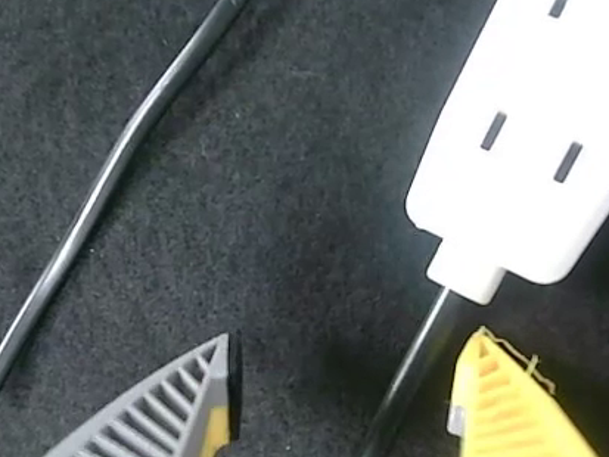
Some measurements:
spatial distance the white outlet socket at (565,100) to the spot at (177,260) (cm): 8.1
depth to the spot at (162,49) (cm): 14.6
depth of the spot at (438,372) (cm): 12.7
camera-to-white outlet socket at (565,100) distance (cm): 10.6
3D dist the spot at (24,428) to the spot at (39,22) (cm): 9.5
Euclidean the spot at (162,49)–the spot at (372,425) (cm): 9.0
